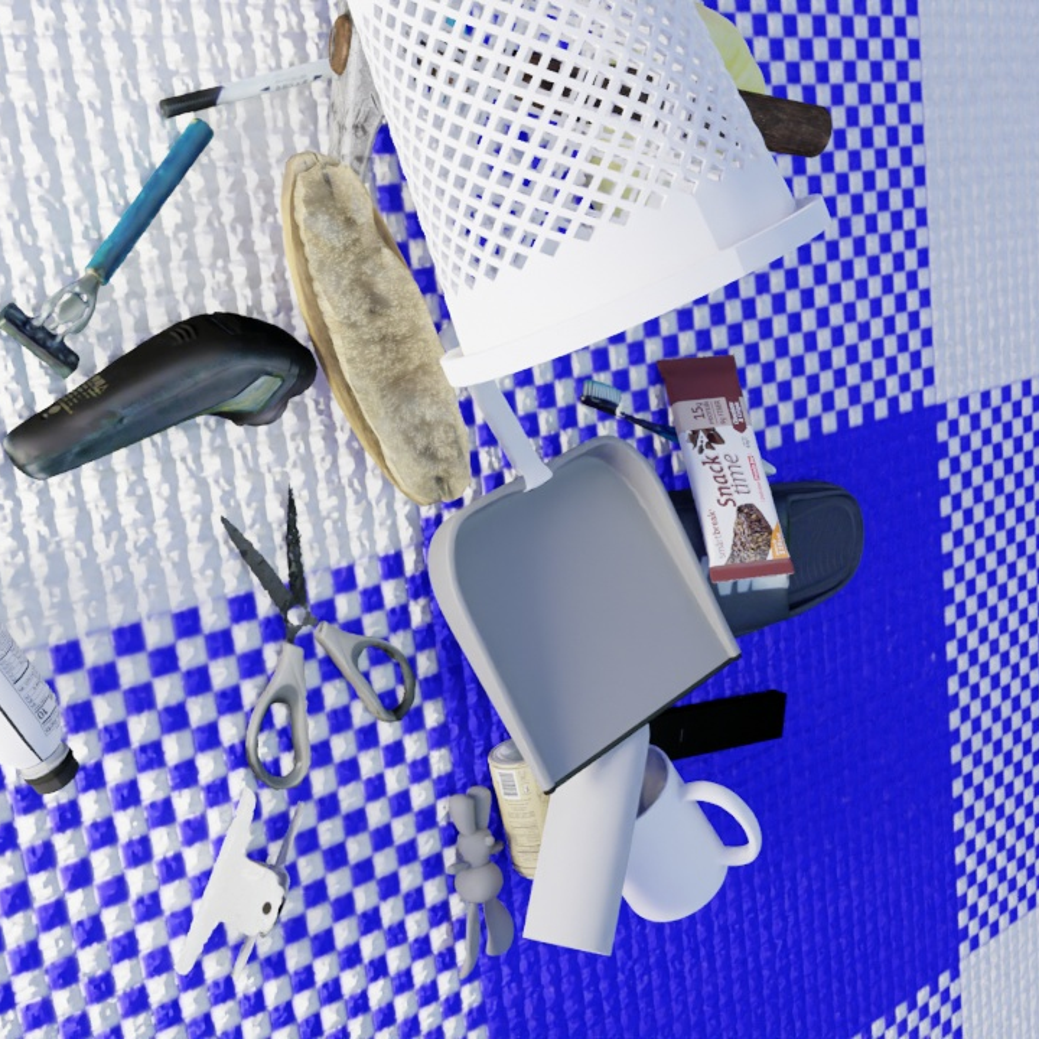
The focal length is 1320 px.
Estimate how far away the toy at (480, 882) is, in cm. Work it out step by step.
Edges: (471, 787), (491, 956)
Actual size across the line of sight ~ 10.3 cm
Size in pixels = sqrt((491 - 471)**2 + (956 - 787)**2) = 170 px
Depth = focal length * actual size / size in pixels = 1320 * 10.3 / 170 = 80.0 cm
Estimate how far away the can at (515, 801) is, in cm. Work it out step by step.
Edges: (500, 743), (532, 878)
Actual size across the line of sight ~ 8.6 cm
Size in pixels = sqrt((532 - 500)**2 + (878 - 743)**2) = 139 px
Depth = focal length * actual size / size in pixels = 1320 * 8.6 / 139 = 81.7 cm
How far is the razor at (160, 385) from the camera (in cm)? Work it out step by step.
Edges: (4, 440), (317, 363)
Actual size across the line of sight ~ 15.6 cm
Size in pixels = sqrt((317 - 4)**2 + (440 - 363)**2) = 322 px
Depth = focal length * actual size / size in pixels = 1320 * 15.6 / 322 = 64.0 cm
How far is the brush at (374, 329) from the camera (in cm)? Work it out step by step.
Edges: (305, 151), (437, 503)
Actual size across the line of sight ~ 18.9 cm
Size in pixels = sqrt((437 - 305)**2 + (503 - 151)**2) = 376 px
Depth = focal length * actual size / size in pixels = 1320 * 18.9 / 376 = 66.4 cm
